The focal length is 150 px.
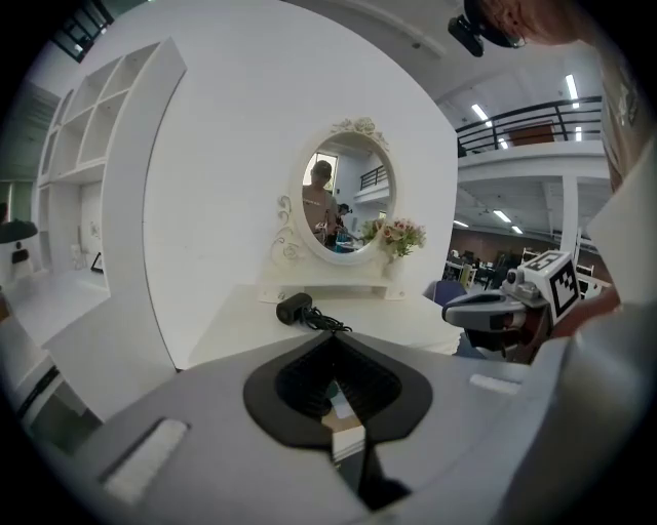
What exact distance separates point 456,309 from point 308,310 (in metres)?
0.384

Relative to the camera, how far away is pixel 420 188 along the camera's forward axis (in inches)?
30.46

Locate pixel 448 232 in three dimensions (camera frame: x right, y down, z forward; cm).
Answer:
(87.5, -21.0, 98.3)

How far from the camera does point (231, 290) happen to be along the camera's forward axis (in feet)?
2.026

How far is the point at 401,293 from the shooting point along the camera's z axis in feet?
2.333

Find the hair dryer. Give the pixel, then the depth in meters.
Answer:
[294,307], 0.436 meters

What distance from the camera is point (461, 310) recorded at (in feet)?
0.506

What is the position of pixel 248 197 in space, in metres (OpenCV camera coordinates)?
(-0.326, -0.253, 0.555)

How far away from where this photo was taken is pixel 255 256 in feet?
2.017

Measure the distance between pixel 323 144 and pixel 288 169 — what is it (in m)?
0.188

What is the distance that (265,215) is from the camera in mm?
588

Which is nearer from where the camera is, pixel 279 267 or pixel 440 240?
pixel 279 267

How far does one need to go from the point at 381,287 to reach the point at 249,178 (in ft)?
2.474

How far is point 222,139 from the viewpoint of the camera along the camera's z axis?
0.465 m

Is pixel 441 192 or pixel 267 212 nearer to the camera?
pixel 267 212

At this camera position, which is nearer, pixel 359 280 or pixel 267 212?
pixel 267 212

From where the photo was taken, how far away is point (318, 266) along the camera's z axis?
0.683 m

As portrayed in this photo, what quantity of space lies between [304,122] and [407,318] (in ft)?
3.029
